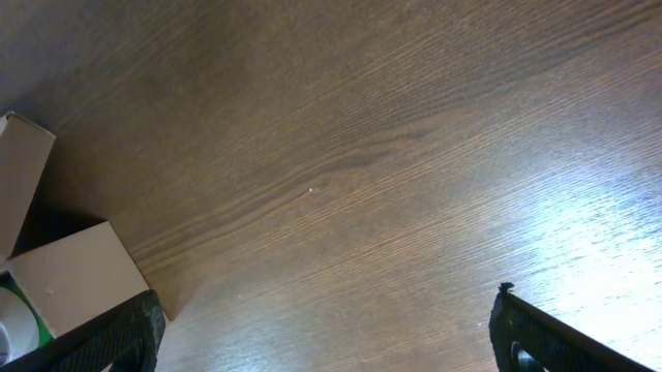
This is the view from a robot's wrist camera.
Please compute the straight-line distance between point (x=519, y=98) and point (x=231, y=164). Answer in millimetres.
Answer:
252 millimetres
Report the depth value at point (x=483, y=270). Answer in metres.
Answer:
0.295 metres
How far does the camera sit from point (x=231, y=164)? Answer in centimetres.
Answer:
31.6 centimetres
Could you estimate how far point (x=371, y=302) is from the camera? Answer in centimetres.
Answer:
32.2 centimetres
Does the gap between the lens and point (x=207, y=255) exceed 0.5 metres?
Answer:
no
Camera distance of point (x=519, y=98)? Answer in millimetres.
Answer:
259 millimetres
